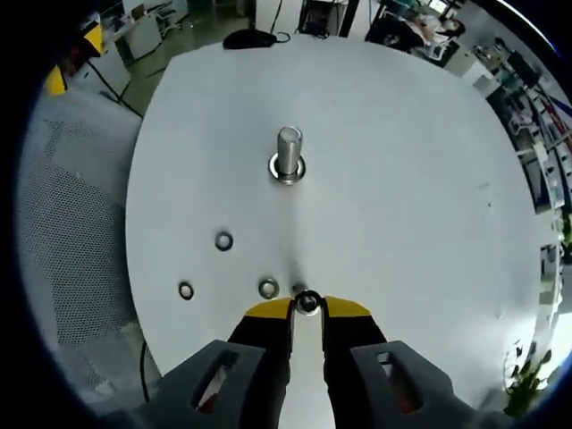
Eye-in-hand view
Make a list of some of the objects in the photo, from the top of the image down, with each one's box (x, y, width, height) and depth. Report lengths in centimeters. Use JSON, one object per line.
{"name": "silver metal bolt", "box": [269, 126, 37, 59], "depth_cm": 15.9}
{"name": "metal washer", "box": [268, 153, 38, 32], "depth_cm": 17.5}
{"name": "metal washer", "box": [258, 278, 22, 21], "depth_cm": 16.3}
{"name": "metal washer", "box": [178, 281, 16, 19], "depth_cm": 15.1}
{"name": "silver metal bolt", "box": [294, 290, 28, 25], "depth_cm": 11.8}

